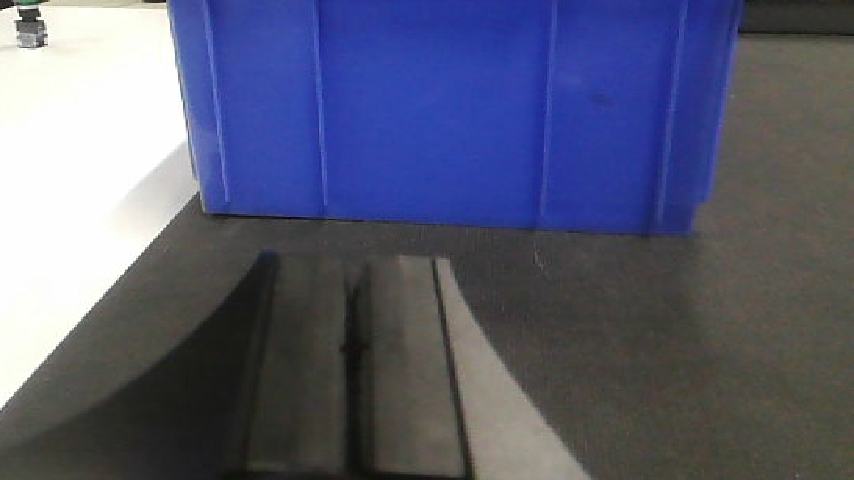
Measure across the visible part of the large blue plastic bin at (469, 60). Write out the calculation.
Actual size ≈ 31.9 cm
Edge pixels: (173, 47), (731, 72)
Size in pixels = √((731 − 173)² + (72 − 47)²) = 559 px
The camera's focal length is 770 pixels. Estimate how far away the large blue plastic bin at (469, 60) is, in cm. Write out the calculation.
Distance = focal length × actual size / size in pixels = 770 × 31.9 / 559 = 43.9 cm
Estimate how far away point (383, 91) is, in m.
0.458
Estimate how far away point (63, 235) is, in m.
0.529
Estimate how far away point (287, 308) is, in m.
0.098
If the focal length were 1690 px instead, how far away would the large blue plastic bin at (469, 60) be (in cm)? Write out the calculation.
Distance = focal length × actual size / size in pixels = 1690 × 31.9 / 559 = 96.4 cm
